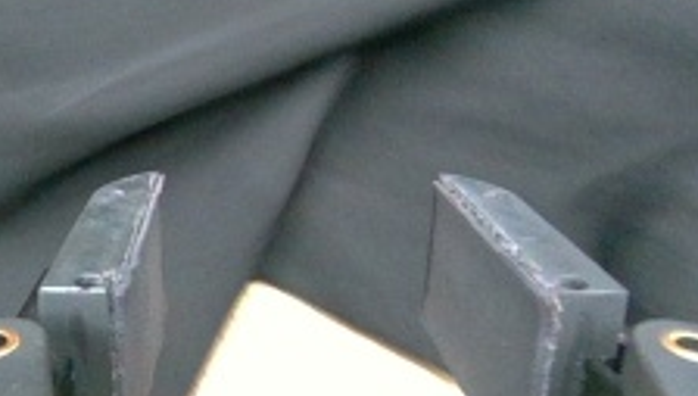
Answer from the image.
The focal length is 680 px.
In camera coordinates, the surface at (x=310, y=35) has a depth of 19.0 centimetres.
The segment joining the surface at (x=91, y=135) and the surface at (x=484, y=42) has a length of 10.9 centimetres.
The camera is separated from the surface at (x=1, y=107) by 17.8 centimetres.
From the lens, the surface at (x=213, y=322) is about 15.1 centimetres away.
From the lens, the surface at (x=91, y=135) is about 17.4 centimetres away.
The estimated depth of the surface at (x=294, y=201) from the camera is 16.7 centimetres.
